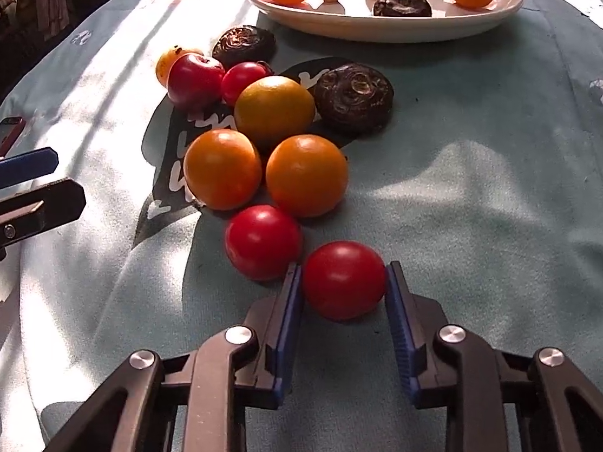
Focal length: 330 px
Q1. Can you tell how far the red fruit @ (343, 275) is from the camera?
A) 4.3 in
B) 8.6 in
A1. A

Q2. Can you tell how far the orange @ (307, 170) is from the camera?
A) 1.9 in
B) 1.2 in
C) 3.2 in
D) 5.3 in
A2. D

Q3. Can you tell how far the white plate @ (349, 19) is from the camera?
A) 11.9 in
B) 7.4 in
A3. B

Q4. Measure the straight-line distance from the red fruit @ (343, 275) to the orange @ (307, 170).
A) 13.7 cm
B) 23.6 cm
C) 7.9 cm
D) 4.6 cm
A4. D

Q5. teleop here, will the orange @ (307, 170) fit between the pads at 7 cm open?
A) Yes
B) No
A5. A

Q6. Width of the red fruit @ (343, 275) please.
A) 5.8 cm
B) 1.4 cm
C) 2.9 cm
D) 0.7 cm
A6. C

